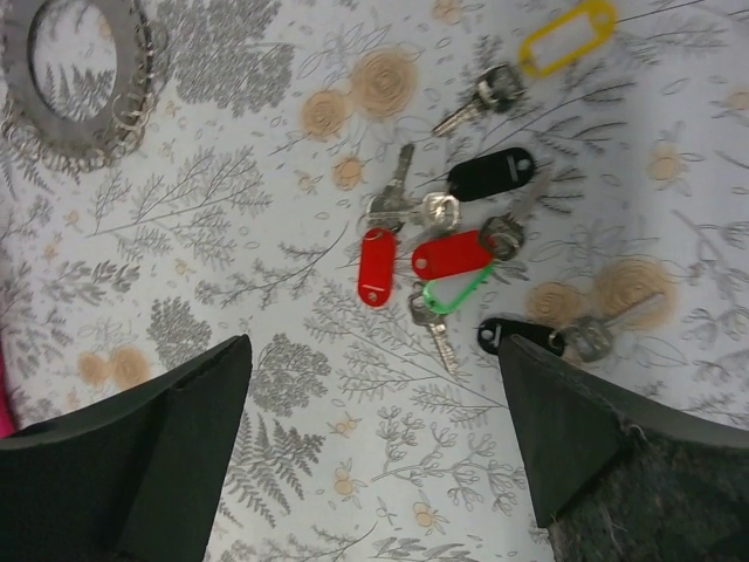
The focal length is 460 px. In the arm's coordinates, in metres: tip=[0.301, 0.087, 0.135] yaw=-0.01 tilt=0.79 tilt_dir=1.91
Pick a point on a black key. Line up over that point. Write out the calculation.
Black key: at (506, 170)
Where the gripper would land: (449, 288)
Gap right in the picture ≈ 0.030 m
Gap up in the picture ≈ 0.066 m
Picture right, in the arm's axes = (cos(yaw), sin(yaw)) = (cos(-0.01), sin(-0.01)) = (1.000, -0.010)
Picture up, in the arm's axes = (-sin(yaw), cos(yaw)) = (0.010, 1.000)
Move = gap right × picture right + gap up × picture up = 0.030 × (1.000, -0.010) + 0.066 × (0.010, 1.000) = (0.031, 0.066) m
Goal = tip + move = (0.301, 0.087) + (0.031, 0.066) = (0.332, 0.153) m
Distance to move = √(0.031² + 0.066²) = 0.073 m
Already lined up (within 0.02 m)? 0.073 ≥ 0.02, so no
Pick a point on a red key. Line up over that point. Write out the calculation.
Red key: at (378, 245)
Where the gripper would land: (449, 288)
Gap right in the picture ≈ -0.042 m
Gap up in the picture ≈ 0.025 m
Picture right, in the arm's axes = (cos(yaw), sin(yaw)) = (cos(-0.01), sin(-0.01)) = (1.000, -0.010)
Picture up, in the arm's axes = (-sin(yaw), cos(yaw)) = (0.010, 1.000)
Move = gap right × picture right + gap up × picture up = -0.042 × (1.000, -0.010) + 0.025 × (0.010, 1.000) = (-0.042, 0.025) m
Goal = tip + move = (0.301, 0.087) + (-0.042, 0.025) = (0.259, 0.112) m
Distance to move = √((-0.042)² + 0.025²) = 0.049 m
Already lined up (within 0.02 m)? 0.049 ≥ 0.02, so no
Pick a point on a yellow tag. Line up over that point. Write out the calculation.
Yellow tag: at (583, 28)
Where the gripper would land: (449, 288)
Gap right in the picture ≈ 0.066 m
Gap up in the picture ≈ 0.136 m
Picture right, in the arm's axes = (cos(yaw), sin(yaw)) = (cos(-0.01), sin(-0.01)) = (1.000, -0.010)
Picture up, in the arm's axes = (-sin(yaw), cos(yaw)) = (0.010, 1.000)
Move = gap right × picture right + gap up × picture up = 0.066 × (1.000, -0.010) + 0.136 × (0.010, 1.000) = (0.067, 0.135) m
Goal = tip + move = (0.301, 0.087) + (0.067, 0.135) = (0.368, 0.222) m
Distance to move = √(0.067² + 0.135²) = 0.151 m
Already lined up (within 0.02 m)? 0.151 ≥ 0.02, so no
